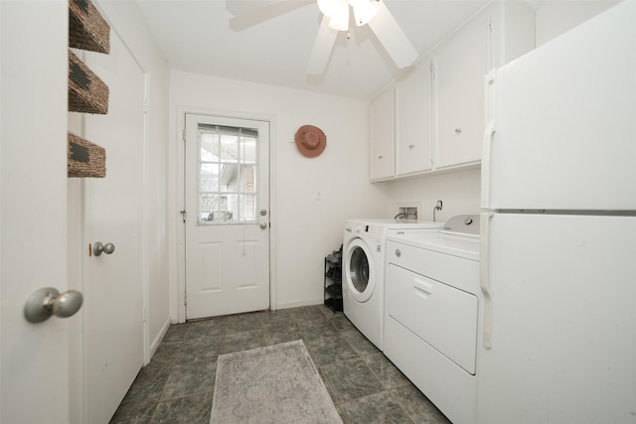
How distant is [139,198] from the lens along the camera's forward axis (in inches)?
55.7

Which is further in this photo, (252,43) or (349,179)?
(349,179)

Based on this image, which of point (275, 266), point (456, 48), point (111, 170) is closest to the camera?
point (111, 170)

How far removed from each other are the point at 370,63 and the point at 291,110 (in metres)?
0.89

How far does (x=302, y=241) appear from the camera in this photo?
248cm

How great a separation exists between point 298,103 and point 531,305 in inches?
95.2

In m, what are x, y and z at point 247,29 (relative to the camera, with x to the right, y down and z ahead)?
(-0.50, -1.31, 1.62)

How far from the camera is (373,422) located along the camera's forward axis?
45.6 inches

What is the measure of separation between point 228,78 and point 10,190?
2293 millimetres

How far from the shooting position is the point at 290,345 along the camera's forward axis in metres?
1.78

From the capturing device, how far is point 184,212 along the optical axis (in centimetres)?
211

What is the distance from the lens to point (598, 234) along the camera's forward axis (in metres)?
0.66

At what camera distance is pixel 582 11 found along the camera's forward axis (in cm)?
125

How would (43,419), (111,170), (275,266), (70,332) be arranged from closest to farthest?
(43,419) → (70,332) → (111,170) → (275,266)

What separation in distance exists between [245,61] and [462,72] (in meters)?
1.71

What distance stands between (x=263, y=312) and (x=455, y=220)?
6.51 ft

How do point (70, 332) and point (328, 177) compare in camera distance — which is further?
point (328, 177)

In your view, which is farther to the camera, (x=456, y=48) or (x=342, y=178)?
(x=342, y=178)

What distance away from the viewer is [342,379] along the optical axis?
143 centimetres

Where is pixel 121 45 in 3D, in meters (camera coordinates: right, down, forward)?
(-1.07, -0.91, 1.23)

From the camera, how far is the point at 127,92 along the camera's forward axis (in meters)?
1.28

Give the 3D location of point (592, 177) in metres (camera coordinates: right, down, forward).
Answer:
(0.82, -0.10, 0.67)

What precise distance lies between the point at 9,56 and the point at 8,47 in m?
0.01
